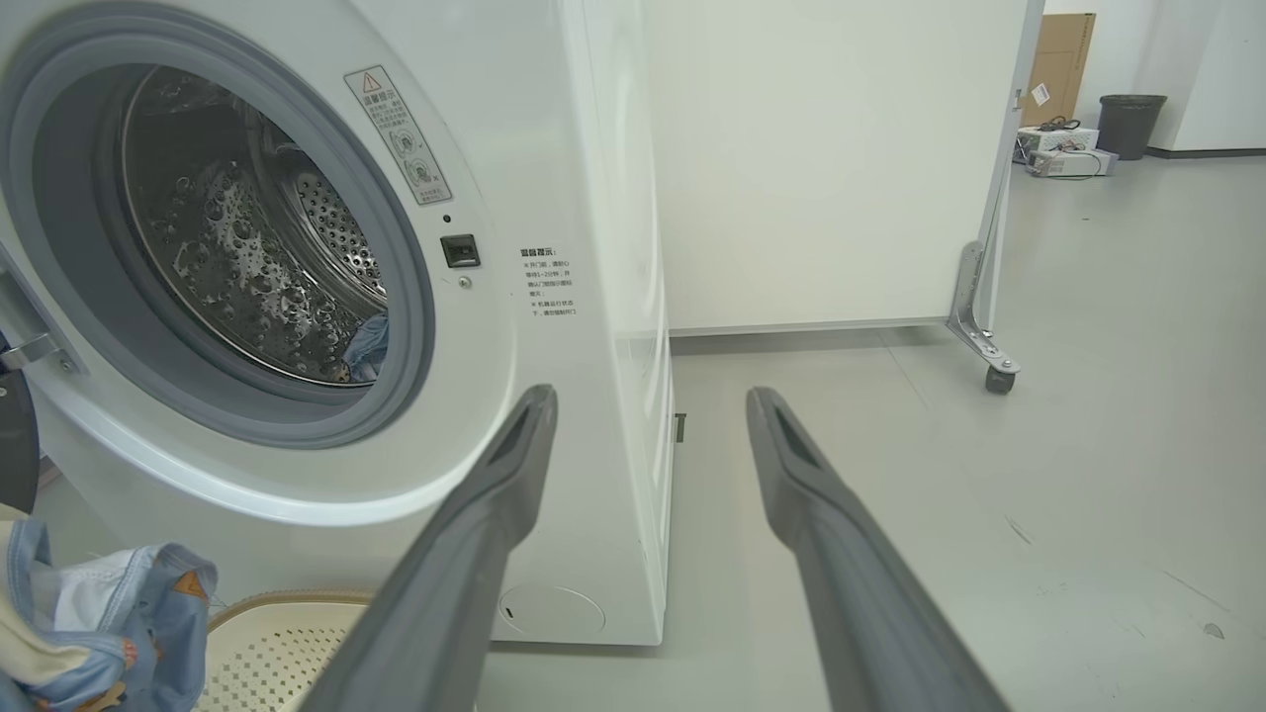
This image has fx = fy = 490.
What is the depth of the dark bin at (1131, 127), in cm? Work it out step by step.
True span ≈ 28.2 cm
Edge pixels: (1130, 160), (1133, 95)
Span in pixels = √((1133 - 1130)² + (160 - 95)²) = 65 px
Depth = focal length · true span / span in pixels = 490 · 28.2 / 65 = 212.6 cm
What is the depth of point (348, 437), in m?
0.42
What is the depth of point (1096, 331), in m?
1.00
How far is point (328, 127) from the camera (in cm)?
29.1
